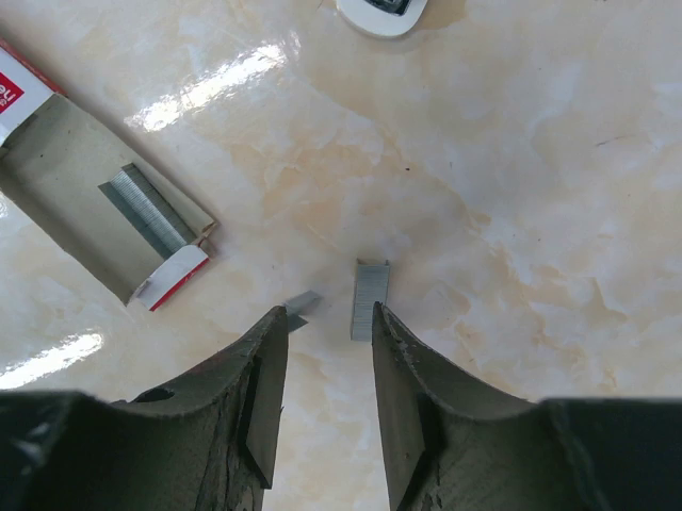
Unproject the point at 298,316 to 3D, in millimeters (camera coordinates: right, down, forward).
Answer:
(-18, 24, 175)

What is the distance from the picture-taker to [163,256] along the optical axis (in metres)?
0.16

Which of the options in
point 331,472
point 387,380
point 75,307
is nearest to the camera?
point 387,380

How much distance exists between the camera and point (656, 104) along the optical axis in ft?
0.50

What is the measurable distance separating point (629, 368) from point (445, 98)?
151 mm

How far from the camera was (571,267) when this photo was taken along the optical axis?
0.567 feet

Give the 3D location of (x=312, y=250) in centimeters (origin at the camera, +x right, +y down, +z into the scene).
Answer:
(-1.1, -0.3, 16.6)

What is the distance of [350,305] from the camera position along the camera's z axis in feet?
0.57

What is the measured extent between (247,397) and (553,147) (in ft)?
0.47

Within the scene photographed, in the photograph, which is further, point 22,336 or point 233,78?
point 22,336

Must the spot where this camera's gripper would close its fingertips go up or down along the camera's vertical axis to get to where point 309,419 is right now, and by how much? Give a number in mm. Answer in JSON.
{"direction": "down", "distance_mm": 55}

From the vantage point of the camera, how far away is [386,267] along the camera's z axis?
162 millimetres

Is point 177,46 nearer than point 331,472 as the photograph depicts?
Yes

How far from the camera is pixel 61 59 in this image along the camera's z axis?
0.458ft

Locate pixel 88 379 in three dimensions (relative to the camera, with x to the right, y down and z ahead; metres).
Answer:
(-0.111, 0.053, 0.182)

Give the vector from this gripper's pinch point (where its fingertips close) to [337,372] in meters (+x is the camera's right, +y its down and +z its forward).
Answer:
(0.002, 0.030, 0.037)

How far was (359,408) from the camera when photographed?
19.3cm

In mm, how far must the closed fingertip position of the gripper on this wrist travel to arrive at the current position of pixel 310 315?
28

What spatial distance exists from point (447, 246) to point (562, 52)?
0.08 m

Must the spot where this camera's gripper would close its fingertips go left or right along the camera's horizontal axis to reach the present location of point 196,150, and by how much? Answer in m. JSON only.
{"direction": "left", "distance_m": 0.049}

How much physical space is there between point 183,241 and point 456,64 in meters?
0.12

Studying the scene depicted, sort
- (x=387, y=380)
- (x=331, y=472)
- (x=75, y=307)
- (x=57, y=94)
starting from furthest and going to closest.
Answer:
(x=331, y=472) → (x=75, y=307) → (x=57, y=94) → (x=387, y=380)

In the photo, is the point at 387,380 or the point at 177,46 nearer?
the point at 387,380

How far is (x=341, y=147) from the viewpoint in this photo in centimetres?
15.3

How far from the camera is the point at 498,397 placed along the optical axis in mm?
74

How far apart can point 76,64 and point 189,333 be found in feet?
0.35

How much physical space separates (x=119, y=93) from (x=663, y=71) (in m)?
0.19
